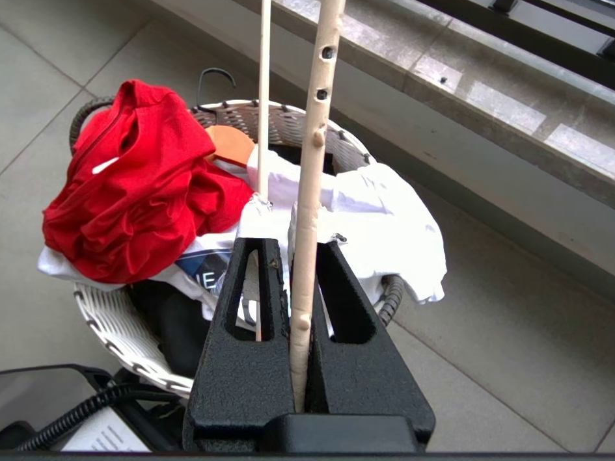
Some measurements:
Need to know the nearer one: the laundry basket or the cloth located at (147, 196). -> cloth
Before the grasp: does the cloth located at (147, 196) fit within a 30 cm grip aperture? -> Yes
